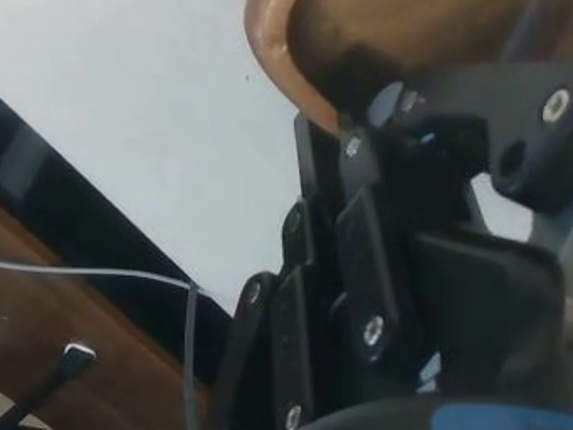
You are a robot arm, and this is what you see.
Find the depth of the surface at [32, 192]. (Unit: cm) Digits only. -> 75.0
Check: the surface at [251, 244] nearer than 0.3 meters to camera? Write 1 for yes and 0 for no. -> 0
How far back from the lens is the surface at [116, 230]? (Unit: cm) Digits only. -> 73.6
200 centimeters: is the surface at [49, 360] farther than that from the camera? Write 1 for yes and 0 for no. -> 0
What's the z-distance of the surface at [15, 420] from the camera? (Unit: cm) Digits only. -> 94.7
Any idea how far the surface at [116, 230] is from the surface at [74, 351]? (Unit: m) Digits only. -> 0.290
